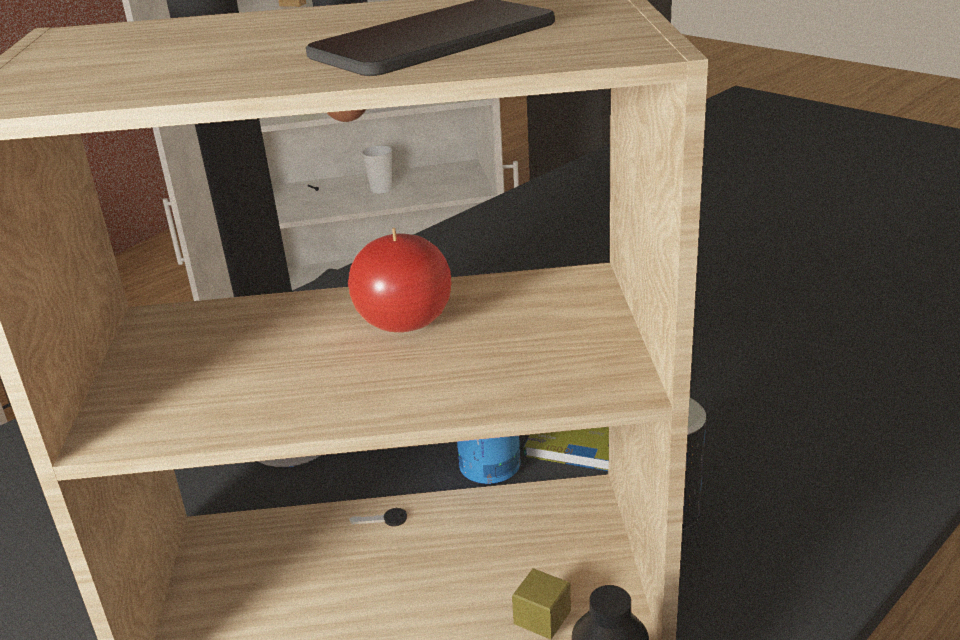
- camera-nearest of the key located at (388, 518) and the phone located at (428, 36): The phone
- the block located at (541, 603) → the key located at (388, 518) length: 20.8 centimetres
- viewer distance to the spot at pixel (255, 464): 106.8 centimetres
- farther one between the spot at pixel (878, 299) and the block located at (541, 603): The spot at pixel (878, 299)
- d(the spot at pixel (635, 63), the phone located at (428, 36)): 13.5 centimetres
- range offset the spot at pixel (631, 522) behind the spot at pixel (671, 236): 25.2 centimetres
